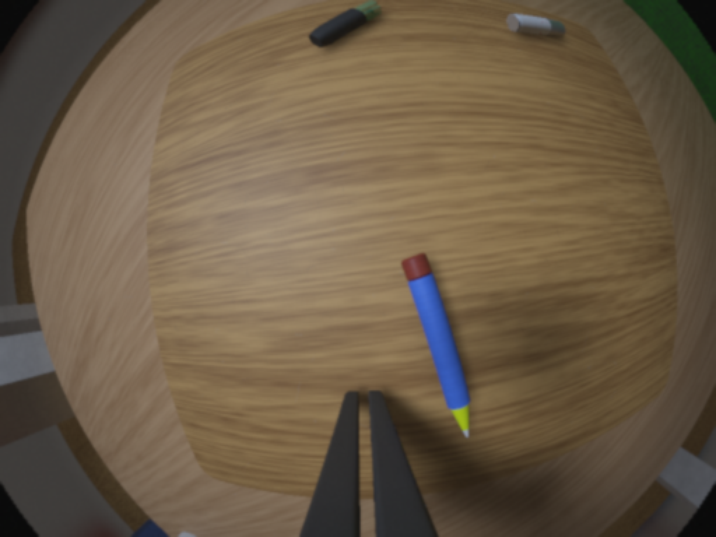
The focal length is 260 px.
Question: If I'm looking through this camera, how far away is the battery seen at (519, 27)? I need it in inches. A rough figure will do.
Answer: 4 inches

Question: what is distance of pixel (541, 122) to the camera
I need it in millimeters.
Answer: 102 millimeters

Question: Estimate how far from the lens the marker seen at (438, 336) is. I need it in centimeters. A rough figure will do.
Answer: 10 centimeters

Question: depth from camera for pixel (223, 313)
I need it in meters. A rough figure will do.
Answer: 0.12 meters

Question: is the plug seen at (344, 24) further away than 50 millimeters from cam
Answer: yep

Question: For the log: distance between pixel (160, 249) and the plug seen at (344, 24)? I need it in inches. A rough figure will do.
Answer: 7 inches

